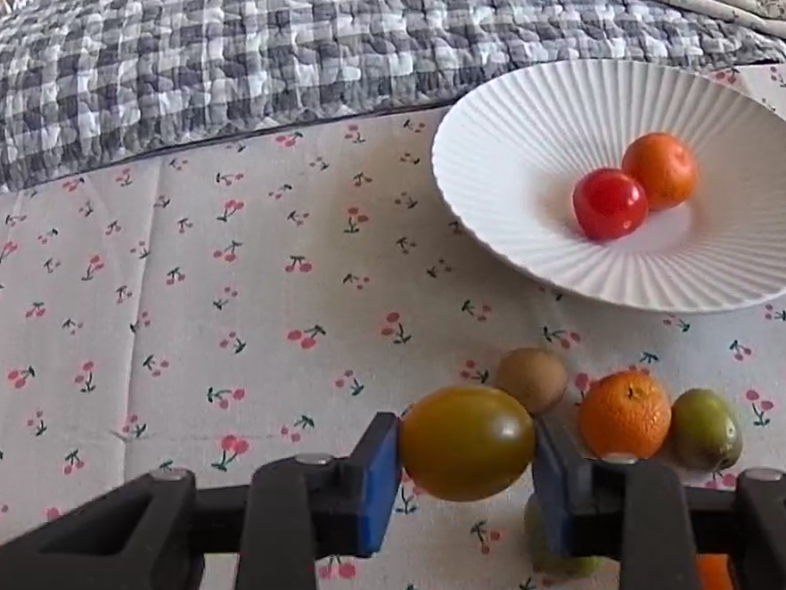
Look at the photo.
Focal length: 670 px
Input: Would the horizontal pixel coordinate of the centre be larger than that of the red tomato at column 608, row 199?
Output: no
Input: With x increasing rightward, is the step dx from the image centre to the red tomato at column 608, row 199 positive?
Output: yes
Input: If a horizontal line swept up the image from its bottom edge, which would it touch first, the red tomato at column 608, row 199 or the green fruit at column 707, row 436?
Output: the green fruit
Input: Cropping in from just one edge, from which edge, top or bottom, would the red tomato at column 608, row 199 survive longer than the green fruit at column 707, row 436?
Output: bottom
